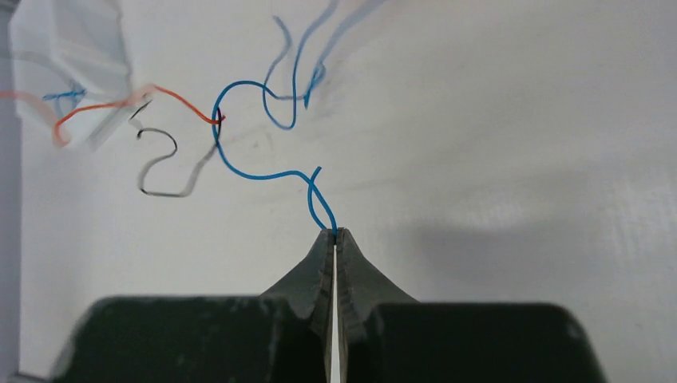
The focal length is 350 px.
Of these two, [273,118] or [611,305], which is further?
[273,118]

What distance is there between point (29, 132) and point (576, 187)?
2.594ft

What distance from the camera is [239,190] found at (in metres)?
0.305

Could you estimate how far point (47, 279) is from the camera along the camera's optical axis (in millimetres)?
512

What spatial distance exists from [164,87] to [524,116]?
0.359 metres

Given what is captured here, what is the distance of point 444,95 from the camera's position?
21.3cm

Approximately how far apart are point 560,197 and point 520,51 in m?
0.084

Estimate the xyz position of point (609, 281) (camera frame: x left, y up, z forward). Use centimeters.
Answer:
(-13.0, -4.2, 16.4)

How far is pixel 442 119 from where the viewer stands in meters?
0.213

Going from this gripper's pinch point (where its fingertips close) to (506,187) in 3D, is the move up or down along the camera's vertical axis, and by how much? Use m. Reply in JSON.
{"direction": "up", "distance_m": 0.022}

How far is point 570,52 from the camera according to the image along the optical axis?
17.9 centimetres

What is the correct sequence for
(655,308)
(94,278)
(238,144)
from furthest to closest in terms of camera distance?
(94,278) → (238,144) → (655,308)

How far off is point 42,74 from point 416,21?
490 mm

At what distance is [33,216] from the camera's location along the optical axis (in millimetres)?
559

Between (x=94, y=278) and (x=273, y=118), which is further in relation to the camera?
(x=94, y=278)

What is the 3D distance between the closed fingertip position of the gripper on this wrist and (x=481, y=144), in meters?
0.108

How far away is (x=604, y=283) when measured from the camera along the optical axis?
0.165m

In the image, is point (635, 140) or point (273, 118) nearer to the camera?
point (635, 140)

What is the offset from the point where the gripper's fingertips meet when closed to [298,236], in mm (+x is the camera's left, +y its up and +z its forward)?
(30, -15, 117)

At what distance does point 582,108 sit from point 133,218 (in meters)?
0.430

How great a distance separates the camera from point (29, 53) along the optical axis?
0.446m

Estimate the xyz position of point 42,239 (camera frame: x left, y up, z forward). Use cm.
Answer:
(46.2, -7.0, 53.2)

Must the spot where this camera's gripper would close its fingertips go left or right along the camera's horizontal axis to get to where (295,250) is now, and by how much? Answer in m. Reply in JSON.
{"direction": "left", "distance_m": 0.032}

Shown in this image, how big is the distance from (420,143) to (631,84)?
107 millimetres

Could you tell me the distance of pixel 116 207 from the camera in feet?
1.374

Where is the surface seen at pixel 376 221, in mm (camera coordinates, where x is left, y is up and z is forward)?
(-25, -18, 232)

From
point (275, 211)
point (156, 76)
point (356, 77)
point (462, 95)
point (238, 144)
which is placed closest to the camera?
point (462, 95)
